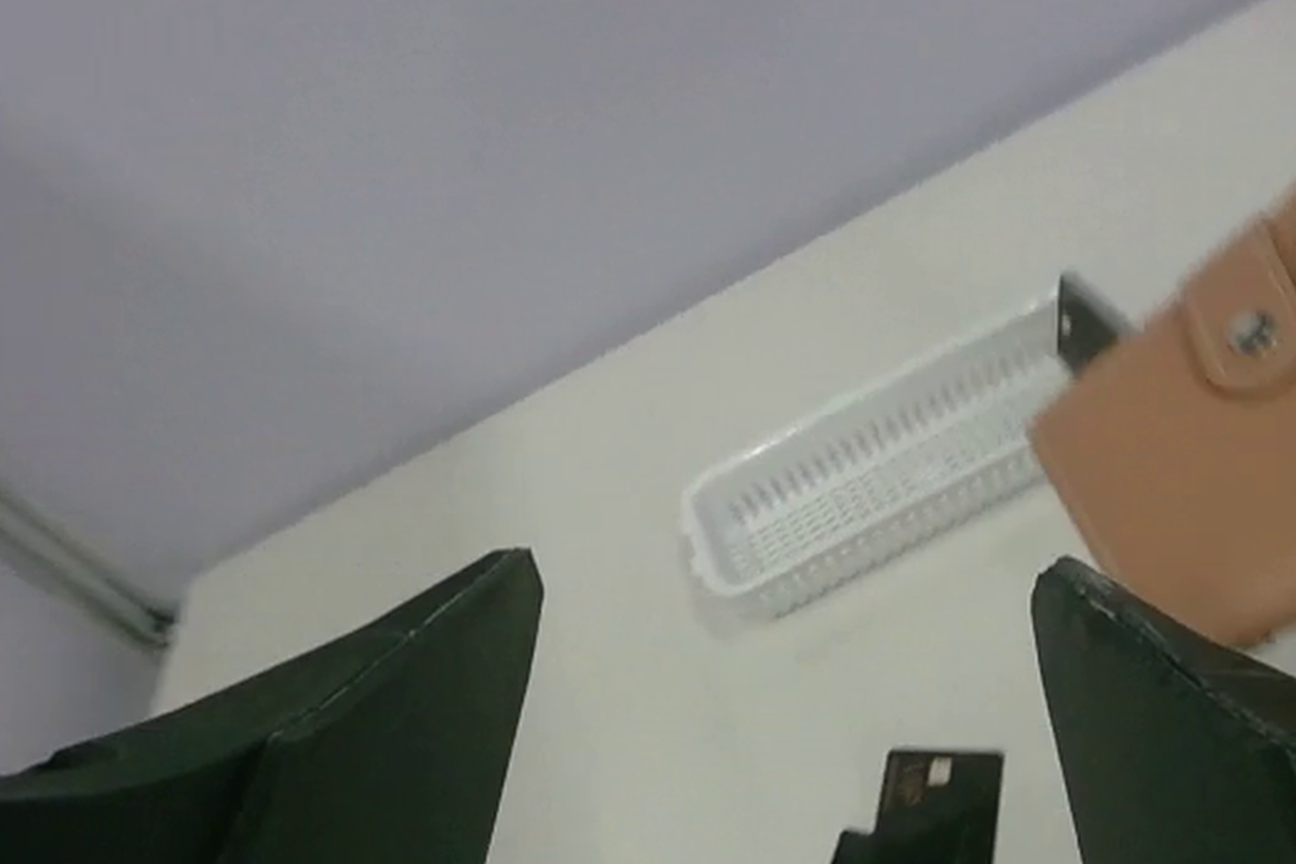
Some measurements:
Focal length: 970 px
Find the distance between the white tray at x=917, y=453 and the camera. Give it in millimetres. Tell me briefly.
Relative to the camera, the white tray at x=917, y=453 sits at a depth of 567 mm.
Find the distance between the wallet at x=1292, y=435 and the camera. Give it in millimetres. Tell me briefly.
Relative to the camera, the wallet at x=1292, y=435 sits at a depth of 179 mm.
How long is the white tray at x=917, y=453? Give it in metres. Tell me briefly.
From one end to the other, the white tray at x=917, y=453 is roughly 0.242 m.
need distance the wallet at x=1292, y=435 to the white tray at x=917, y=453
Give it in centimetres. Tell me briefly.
The distance separating the wallet at x=1292, y=435 and the white tray at x=917, y=453 is roughly 38.8 cm.
